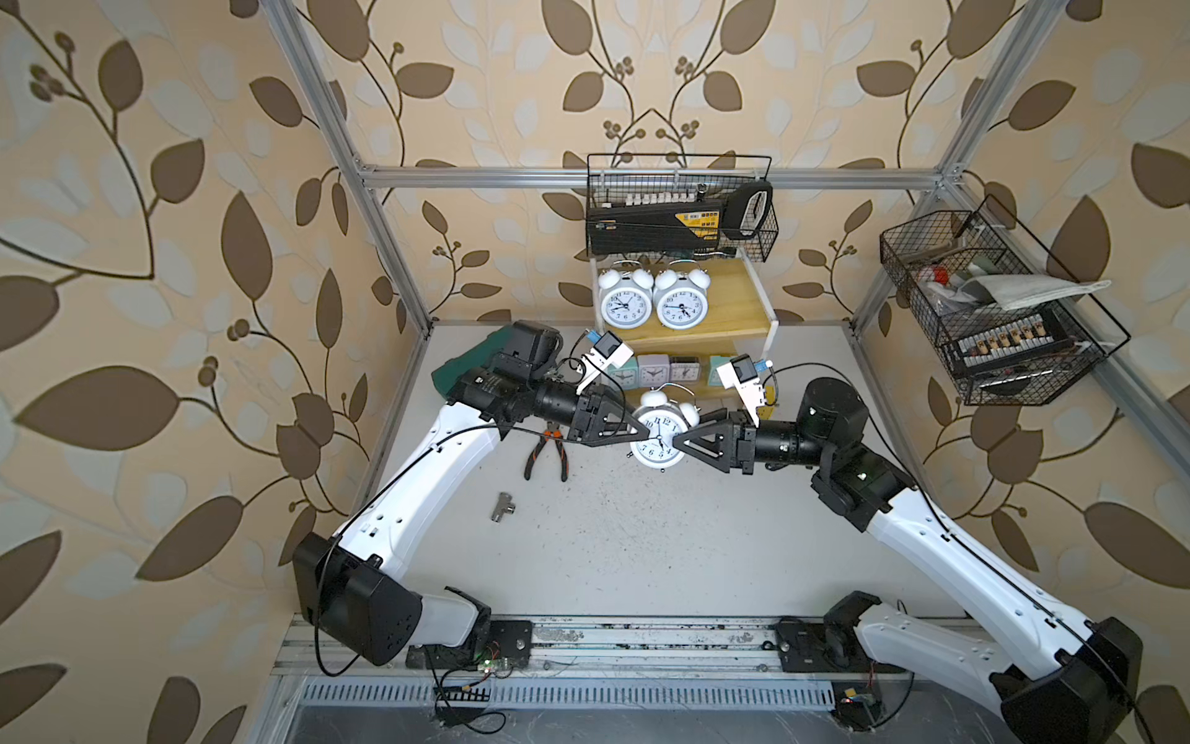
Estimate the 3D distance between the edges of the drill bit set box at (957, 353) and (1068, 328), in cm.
13.1
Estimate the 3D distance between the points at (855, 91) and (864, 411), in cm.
65.0
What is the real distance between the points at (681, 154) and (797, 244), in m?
0.354
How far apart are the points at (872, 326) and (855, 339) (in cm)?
5.4
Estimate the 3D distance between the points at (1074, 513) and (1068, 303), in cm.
31.5
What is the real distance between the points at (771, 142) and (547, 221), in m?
0.487
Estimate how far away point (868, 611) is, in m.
0.649
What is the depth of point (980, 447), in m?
0.867
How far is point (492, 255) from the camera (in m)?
1.102
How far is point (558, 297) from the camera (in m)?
1.201
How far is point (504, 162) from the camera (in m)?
0.925
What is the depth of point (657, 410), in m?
0.611
